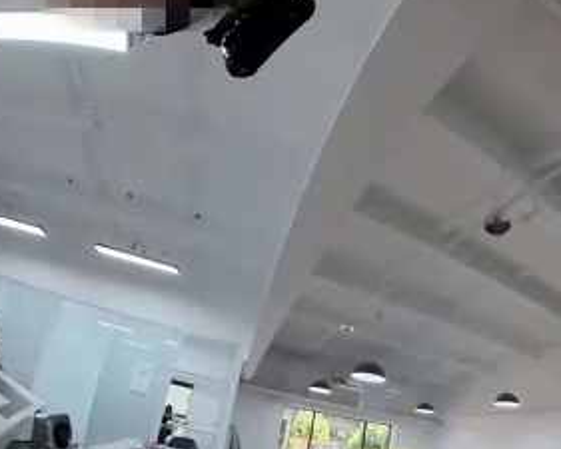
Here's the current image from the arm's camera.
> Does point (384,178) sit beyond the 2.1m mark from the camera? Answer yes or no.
yes
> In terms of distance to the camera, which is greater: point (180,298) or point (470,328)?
point (180,298)
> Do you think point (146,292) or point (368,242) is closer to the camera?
point (368,242)
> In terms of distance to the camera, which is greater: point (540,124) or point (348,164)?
point (540,124)
